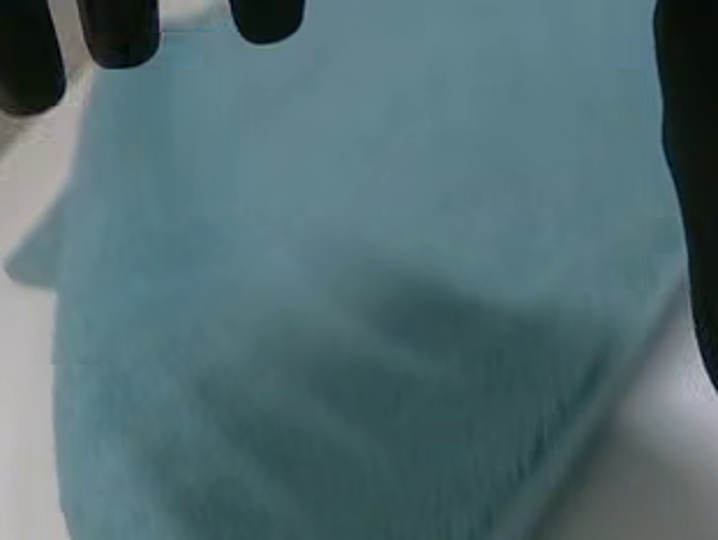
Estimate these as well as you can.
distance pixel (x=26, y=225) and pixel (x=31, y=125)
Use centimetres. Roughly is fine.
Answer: 18 cm
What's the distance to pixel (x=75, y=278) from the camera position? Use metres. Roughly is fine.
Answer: 0.40 m
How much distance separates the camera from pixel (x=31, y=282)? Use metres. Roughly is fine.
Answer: 0.46 m
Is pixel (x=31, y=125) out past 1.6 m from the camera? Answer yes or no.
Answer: No
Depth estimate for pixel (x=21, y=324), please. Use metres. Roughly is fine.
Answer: 0.43 m
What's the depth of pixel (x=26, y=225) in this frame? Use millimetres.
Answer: 529 mm
